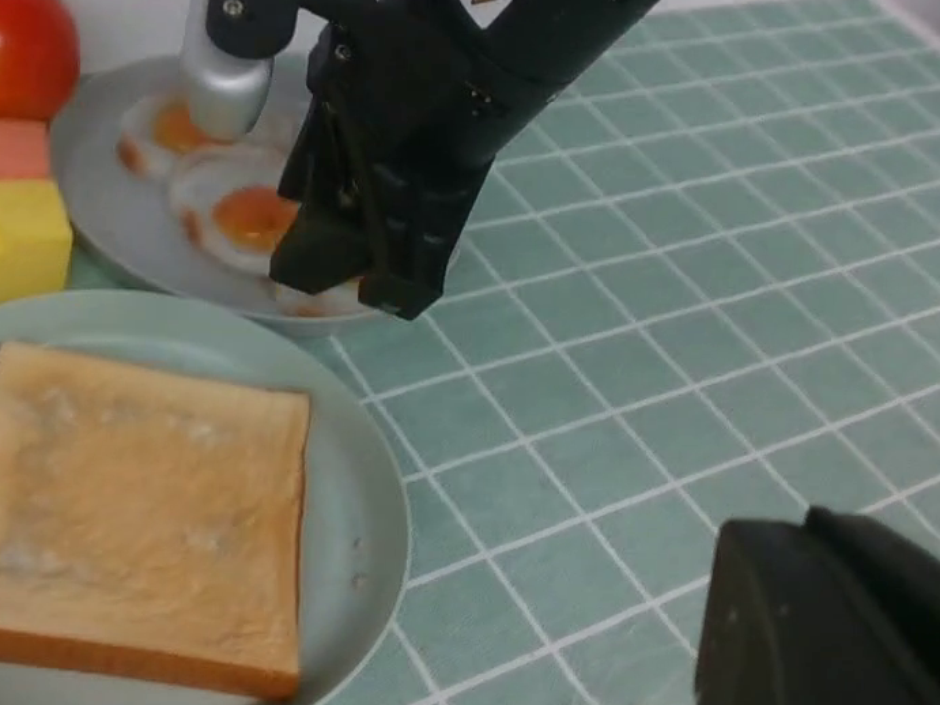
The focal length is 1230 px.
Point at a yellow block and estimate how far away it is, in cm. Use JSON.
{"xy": [14, 234], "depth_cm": 44.9}
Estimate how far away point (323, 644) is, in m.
0.39
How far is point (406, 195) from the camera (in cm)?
40.0
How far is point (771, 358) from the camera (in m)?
0.55
